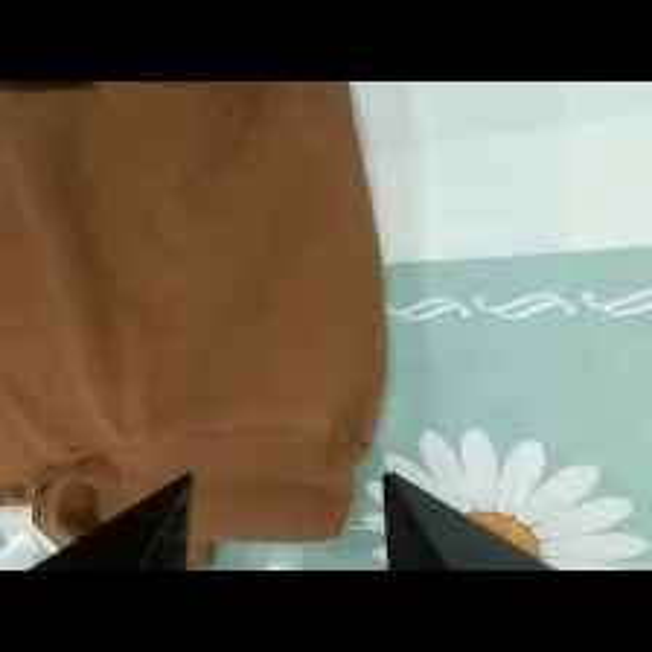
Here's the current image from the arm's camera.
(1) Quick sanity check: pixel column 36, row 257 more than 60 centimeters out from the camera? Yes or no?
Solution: no
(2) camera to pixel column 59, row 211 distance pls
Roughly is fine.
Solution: Relative to the camera, pixel column 59, row 211 sits at a depth of 30 centimeters.
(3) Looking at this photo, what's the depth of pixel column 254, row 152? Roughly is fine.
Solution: The distance between the lens and pixel column 254, row 152 is 25 centimeters.
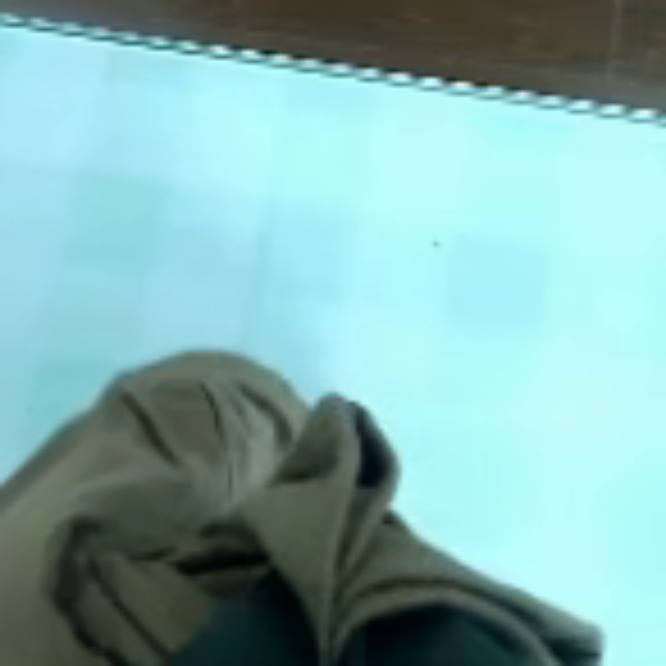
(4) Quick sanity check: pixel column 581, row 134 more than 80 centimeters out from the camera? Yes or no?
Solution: no
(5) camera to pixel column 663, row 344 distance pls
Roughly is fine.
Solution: Relative to the camera, pixel column 663, row 344 sits at a depth of 43 centimeters.
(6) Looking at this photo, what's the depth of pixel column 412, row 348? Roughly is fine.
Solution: The distance between the lens and pixel column 412, row 348 is 44 centimeters.
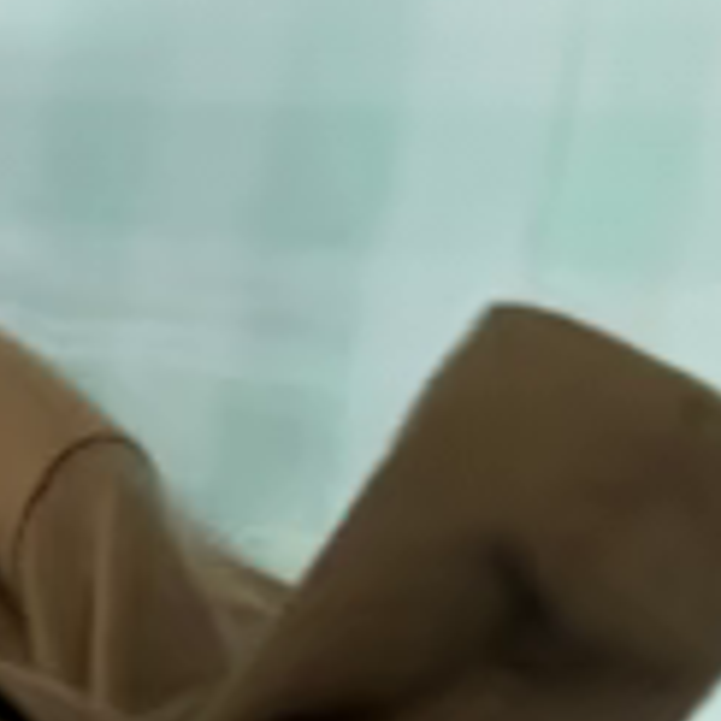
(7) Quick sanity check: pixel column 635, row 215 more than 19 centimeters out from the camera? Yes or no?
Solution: yes
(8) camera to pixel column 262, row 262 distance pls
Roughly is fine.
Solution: Relative to the camera, pixel column 262, row 262 sits at a depth of 40 centimeters.
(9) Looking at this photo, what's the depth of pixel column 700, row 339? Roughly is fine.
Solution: The distance between the lens and pixel column 700, row 339 is 36 centimeters.
